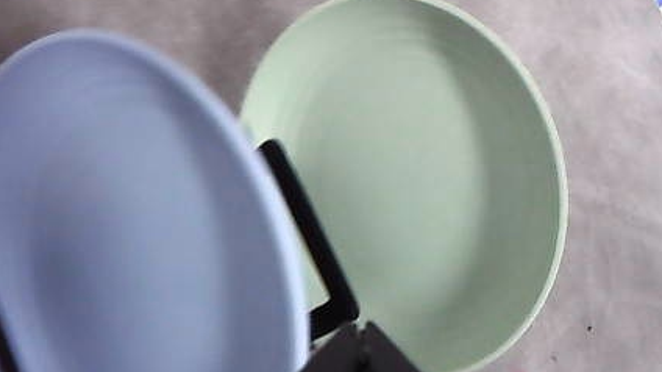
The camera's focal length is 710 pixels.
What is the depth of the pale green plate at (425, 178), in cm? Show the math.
Real size ≈ 18.8 cm
Opposite edges: (326, 1), (525, 329)
Size in the image = √((525 − 326)² + (329 − 1)²) = 384 px
Distance = focal length × real size / size in the image = 710 × 18.8 / 384 = 34.8 cm
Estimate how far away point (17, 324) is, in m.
0.318
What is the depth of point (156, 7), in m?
0.479
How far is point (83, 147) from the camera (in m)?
0.299
